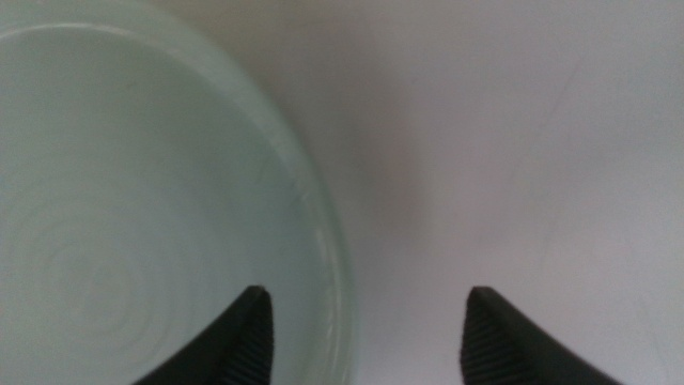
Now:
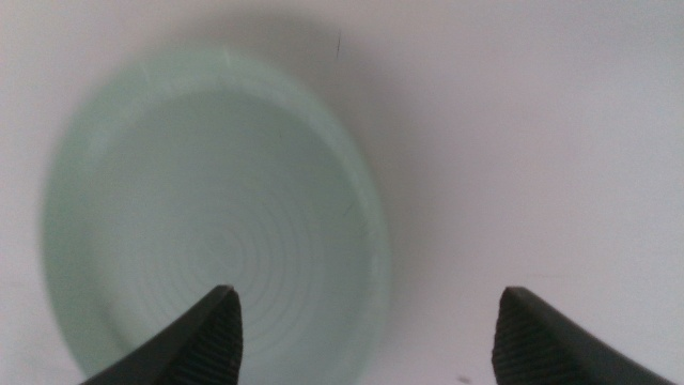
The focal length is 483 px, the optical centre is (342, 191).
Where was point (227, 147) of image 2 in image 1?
out of view
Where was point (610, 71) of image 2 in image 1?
out of view
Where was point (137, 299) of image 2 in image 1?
out of view
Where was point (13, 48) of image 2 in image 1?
out of view
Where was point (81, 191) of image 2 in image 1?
out of view
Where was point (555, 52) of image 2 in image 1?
out of view
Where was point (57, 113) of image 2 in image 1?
out of view
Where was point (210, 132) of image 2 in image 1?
out of view
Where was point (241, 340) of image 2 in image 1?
on the gripper
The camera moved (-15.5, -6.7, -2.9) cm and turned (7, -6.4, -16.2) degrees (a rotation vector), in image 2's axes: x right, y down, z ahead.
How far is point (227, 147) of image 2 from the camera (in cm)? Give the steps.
Match in image 1: out of view, so can't triangulate
Estimated depth ≈ 24.8 cm
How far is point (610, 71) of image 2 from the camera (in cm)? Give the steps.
Match in image 1: out of view, so can't triangulate
Estimated depth ≈ 19.6 cm
